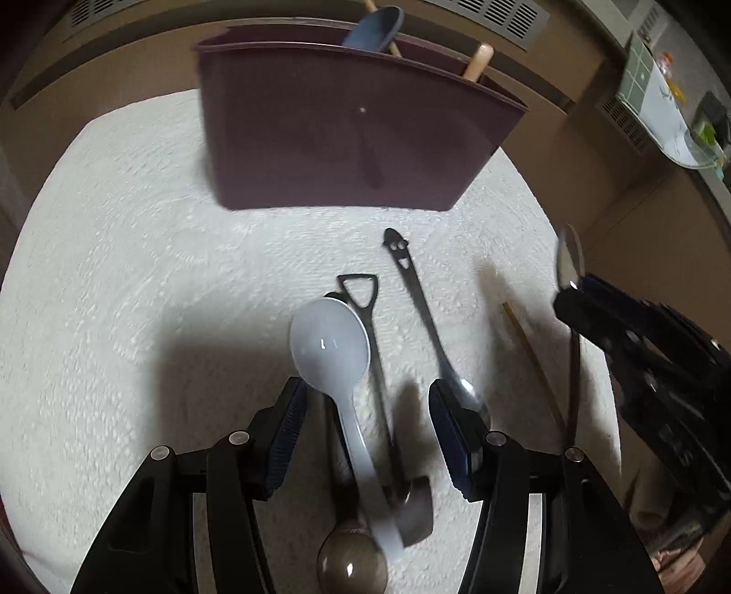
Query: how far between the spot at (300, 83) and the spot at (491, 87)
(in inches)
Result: 5.5
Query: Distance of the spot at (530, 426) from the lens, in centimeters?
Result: 14.7
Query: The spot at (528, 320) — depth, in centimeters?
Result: 18.4
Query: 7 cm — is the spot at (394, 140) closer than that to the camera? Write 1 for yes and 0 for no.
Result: 0
